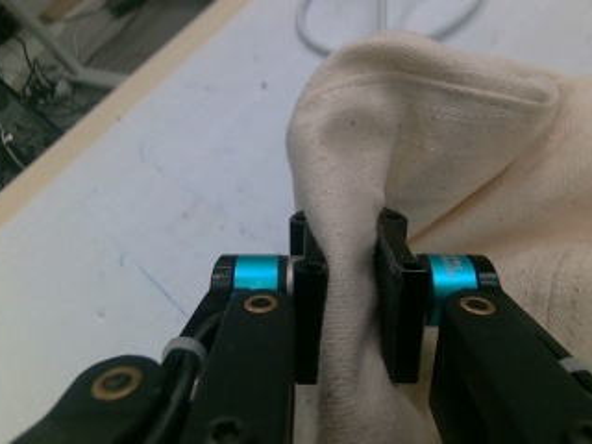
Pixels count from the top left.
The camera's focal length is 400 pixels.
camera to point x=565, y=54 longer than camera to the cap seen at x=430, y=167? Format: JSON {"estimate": true}
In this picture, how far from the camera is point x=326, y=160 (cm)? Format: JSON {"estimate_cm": 12.8}
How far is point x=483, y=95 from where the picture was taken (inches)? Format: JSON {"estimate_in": 5.2}
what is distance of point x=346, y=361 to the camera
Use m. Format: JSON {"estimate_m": 0.088}
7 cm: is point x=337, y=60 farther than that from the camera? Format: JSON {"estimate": true}
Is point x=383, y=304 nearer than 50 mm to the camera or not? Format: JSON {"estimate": false}
